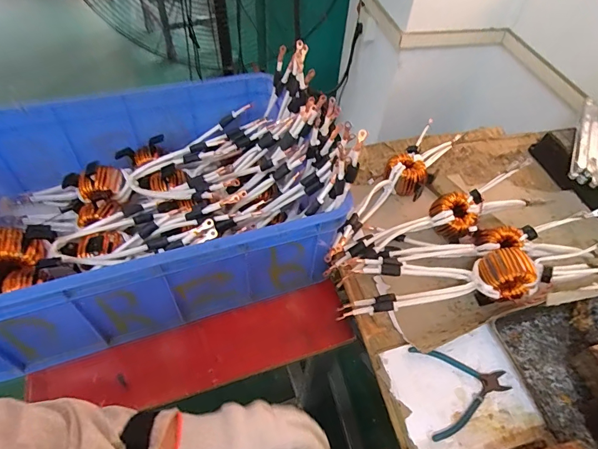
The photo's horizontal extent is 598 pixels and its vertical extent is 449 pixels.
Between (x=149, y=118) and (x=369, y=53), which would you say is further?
(x=369, y=53)

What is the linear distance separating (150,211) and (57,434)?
41.9 centimetres

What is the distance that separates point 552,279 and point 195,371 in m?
0.600

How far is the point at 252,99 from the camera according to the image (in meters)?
0.841

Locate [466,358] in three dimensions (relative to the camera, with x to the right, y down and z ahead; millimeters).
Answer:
(257, 206, 570)

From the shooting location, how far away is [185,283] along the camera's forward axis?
60.8 cm

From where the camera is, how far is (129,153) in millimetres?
819

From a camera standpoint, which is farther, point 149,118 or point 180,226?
point 149,118

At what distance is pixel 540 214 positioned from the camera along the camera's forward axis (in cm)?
82.9

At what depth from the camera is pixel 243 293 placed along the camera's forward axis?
68.3cm

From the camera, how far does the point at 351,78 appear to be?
5.512 ft

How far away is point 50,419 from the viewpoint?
358 mm

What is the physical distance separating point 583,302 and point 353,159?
43.8 cm

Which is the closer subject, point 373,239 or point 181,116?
point 373,239

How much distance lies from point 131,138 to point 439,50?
1.013 m

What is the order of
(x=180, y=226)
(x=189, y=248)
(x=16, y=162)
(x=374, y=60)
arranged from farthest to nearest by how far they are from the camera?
(x=374, y=60) → (x=16, y=162) → (x=180, y=226) → (x=189, y=248)

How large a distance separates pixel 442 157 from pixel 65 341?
0.843m

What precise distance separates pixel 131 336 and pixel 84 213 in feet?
0.780

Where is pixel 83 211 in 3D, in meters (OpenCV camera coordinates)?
(-0.383, -0.021, 0.713)

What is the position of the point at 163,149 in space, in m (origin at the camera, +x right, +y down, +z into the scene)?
(-0.277, -0.152, 0.819)

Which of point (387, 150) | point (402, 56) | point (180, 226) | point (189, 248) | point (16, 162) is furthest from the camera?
point (402, 56)

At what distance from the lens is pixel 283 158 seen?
2.265 ft

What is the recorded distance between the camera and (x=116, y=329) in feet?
2.089
